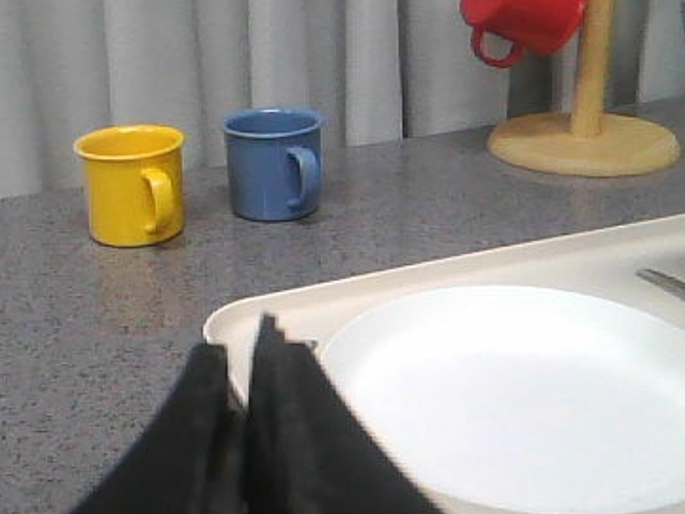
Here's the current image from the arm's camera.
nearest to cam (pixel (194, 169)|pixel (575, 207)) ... Pixel (575, 207).
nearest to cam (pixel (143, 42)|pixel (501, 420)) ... Pixel (501, 420).
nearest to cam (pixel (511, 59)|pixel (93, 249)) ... Pixel (93, 249).
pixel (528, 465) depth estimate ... 406 millimetres.
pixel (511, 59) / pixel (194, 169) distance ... 281 millimetres.
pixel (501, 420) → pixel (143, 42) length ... 458 millimetres.
